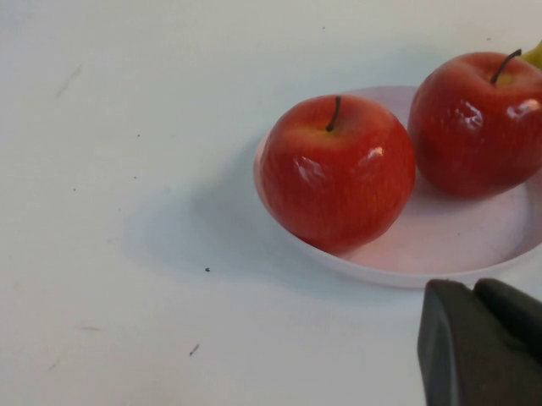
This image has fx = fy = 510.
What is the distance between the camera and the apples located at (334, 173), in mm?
Around 237 mm.
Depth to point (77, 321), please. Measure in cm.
The depth is 27 cm.
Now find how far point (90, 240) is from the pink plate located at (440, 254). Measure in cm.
20 cm or so.
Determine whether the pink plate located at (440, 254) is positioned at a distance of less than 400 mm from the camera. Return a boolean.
true
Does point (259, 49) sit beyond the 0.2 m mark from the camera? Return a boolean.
true
